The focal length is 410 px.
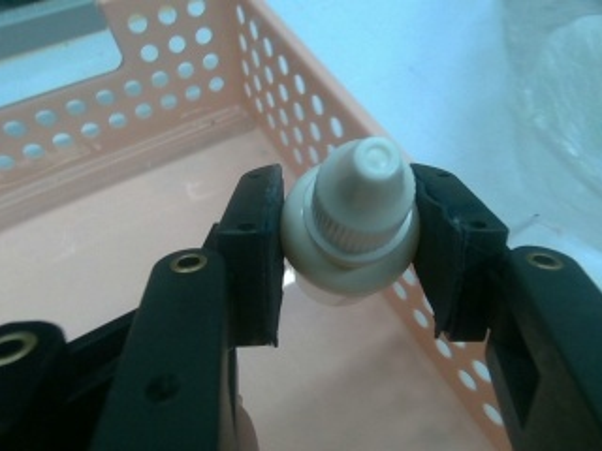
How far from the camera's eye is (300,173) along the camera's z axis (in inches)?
8.97

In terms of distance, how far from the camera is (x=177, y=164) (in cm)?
24.5

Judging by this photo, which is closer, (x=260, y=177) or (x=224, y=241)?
(x=224, y=241)

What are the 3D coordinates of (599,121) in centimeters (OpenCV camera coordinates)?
(19.4, -6.8, 25.3)

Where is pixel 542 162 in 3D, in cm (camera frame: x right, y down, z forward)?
(14.7, -3.8, 23.9)

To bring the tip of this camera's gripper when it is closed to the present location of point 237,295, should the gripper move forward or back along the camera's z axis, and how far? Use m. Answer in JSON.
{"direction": "back", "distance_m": 0.022}

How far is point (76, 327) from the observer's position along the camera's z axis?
198 mm

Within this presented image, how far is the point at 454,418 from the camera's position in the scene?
0.564 feet

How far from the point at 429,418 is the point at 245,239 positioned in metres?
0.138

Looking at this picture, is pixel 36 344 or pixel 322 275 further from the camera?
pixel 322 275

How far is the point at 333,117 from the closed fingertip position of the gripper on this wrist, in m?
0.071

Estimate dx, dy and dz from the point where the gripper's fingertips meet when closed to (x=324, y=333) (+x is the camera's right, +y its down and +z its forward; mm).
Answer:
(0, 55, 85)

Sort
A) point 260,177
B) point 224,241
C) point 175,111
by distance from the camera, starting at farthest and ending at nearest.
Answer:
point 175,111, point 260,177, point 224,241

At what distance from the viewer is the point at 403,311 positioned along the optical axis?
18.6cm

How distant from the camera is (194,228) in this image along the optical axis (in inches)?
8.80

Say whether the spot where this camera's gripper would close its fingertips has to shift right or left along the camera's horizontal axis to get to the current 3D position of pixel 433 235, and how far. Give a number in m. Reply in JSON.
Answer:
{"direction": "right", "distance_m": 0.019}

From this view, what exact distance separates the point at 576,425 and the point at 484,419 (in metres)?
0.132

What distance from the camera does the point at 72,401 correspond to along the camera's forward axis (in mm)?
64

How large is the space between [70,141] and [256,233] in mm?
194

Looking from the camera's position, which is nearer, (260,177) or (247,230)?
(247,230)

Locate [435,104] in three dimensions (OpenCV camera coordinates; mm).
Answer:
(89, -80, 265)

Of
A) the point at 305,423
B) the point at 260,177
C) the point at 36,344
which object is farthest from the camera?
the point at 305,423

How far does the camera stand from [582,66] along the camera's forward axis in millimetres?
275

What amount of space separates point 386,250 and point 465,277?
2.0 cm

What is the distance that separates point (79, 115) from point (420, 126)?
0.196 metres

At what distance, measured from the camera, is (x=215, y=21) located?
217 millimetres

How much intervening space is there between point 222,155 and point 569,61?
9.84 inches
